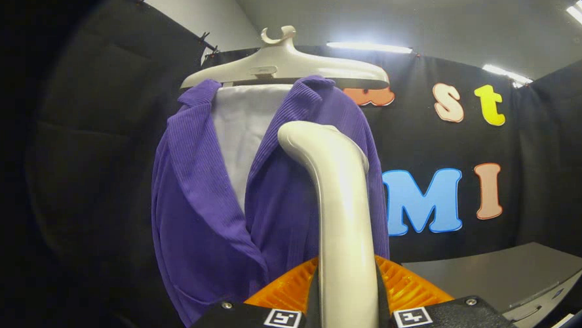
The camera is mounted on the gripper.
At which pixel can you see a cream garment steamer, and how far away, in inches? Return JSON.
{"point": [340, 209], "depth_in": 4.7}
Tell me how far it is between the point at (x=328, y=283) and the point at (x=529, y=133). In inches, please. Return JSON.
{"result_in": 48.4}
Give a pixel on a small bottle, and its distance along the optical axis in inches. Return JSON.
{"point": null, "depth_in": null}
